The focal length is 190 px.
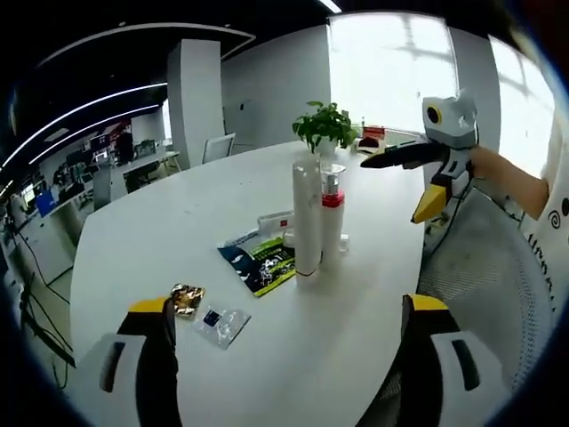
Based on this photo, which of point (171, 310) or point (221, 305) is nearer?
point (171, 310)

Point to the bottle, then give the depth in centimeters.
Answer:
[331,221], 24.8 centimeters

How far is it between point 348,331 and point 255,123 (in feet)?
11.118

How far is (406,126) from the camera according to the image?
184.3 cm

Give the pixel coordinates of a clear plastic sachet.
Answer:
(220,323)

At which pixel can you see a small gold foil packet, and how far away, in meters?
[186, 298], 0.242 meters

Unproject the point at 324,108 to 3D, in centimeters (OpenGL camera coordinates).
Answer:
(21.9, 64.8, -101.9)

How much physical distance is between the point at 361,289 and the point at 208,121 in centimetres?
308.3

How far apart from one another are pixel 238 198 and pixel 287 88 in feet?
8.757

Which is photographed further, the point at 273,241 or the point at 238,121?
the point at 238,121

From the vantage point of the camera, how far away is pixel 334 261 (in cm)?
29.5

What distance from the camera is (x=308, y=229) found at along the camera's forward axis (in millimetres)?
213

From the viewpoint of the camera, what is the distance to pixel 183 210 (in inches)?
20.32

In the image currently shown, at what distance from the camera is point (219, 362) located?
0.525ft

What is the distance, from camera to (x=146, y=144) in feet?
9.400

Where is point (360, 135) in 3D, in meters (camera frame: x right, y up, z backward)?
(0.655, 0.706, -1.525)

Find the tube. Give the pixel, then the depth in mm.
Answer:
[307, 217], 205 mm

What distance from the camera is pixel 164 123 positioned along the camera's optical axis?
4232 millimetres

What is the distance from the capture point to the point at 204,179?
0.796 m

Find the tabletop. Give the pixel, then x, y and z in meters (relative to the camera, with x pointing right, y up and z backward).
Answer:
[160, 249], at (-0.291, -0.083, -0.350)

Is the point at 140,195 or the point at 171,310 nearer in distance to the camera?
the point at 171,310

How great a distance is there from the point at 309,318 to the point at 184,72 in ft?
10.288
